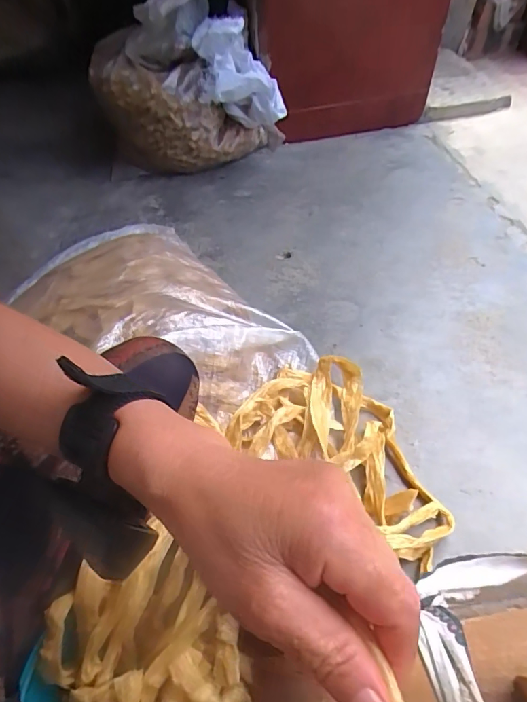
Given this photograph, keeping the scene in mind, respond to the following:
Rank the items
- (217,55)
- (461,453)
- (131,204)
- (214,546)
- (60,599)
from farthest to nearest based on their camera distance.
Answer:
(131,204) > (217,55) > (461,453) > (60,599) > (214,546)

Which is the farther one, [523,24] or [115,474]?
[523,24]

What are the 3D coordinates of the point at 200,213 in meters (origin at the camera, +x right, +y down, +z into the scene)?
(-0.170, -0.369, 1.199)

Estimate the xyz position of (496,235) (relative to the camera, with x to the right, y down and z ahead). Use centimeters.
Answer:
(56.9, -28.1, 112.1)

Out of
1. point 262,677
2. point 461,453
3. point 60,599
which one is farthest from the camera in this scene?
point 461,453

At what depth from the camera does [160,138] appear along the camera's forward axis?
124.2 cm

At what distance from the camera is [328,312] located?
3.188 ft

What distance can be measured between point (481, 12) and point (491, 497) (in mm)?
2050

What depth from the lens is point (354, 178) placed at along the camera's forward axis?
131.3 centimetres

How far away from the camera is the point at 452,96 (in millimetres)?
1592

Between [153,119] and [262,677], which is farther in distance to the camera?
[153,119]

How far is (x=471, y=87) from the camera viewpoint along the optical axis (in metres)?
1.60

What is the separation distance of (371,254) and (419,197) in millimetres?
307

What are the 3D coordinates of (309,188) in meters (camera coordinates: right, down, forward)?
(0.131, -0.471, 1.309)

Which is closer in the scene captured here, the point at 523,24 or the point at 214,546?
the point at 214,546

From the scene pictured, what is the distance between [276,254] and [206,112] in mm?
456

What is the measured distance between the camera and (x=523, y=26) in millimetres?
1941

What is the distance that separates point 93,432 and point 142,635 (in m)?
0.32

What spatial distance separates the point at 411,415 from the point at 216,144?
921 mm

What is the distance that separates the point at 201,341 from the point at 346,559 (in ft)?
1.88

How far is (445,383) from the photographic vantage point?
0.85 meters

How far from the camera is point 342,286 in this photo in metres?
1.00

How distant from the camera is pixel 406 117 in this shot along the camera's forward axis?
1.51 meters
